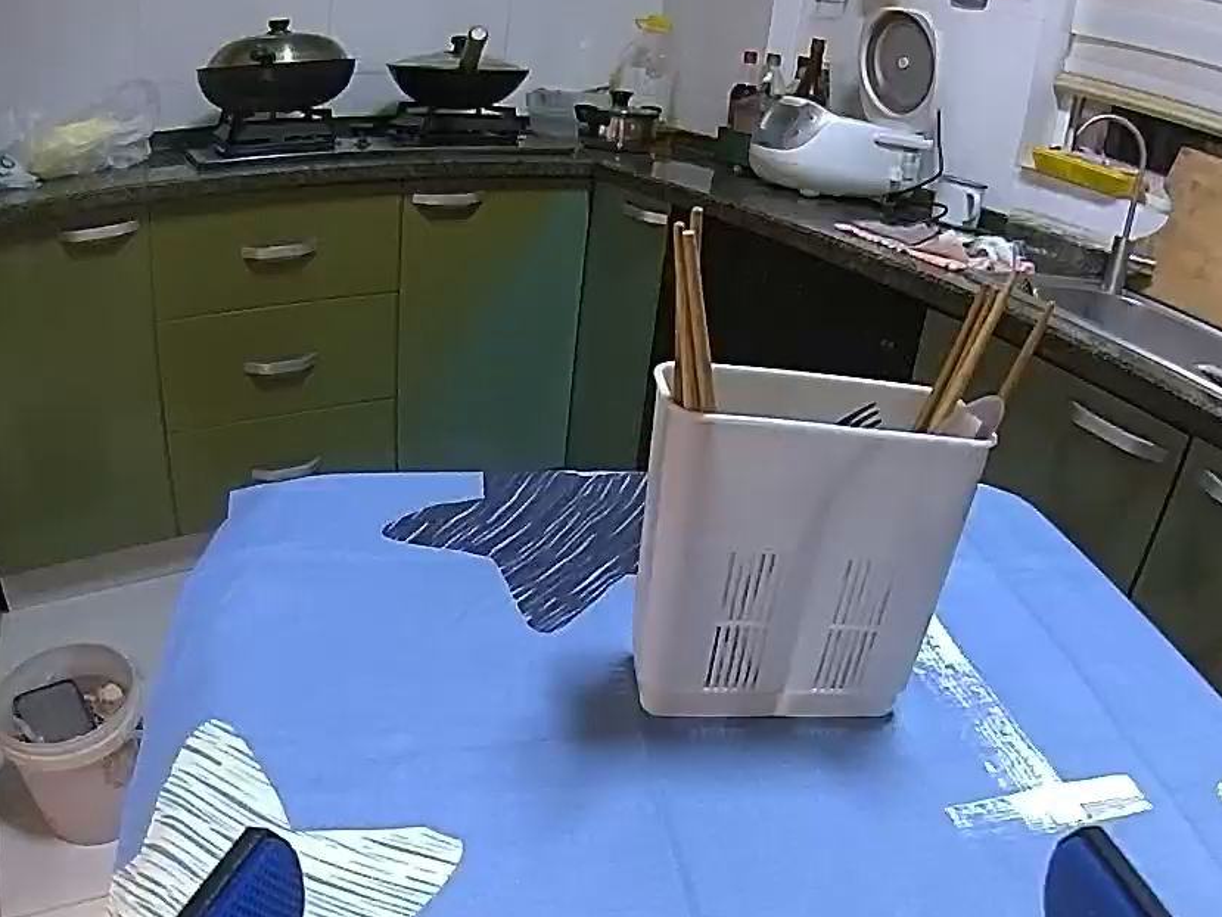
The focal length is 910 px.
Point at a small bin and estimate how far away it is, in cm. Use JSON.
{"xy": [798, 544], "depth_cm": 37.7}
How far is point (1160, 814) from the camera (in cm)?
40.6
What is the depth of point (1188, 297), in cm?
120.7
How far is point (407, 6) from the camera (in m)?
1.712
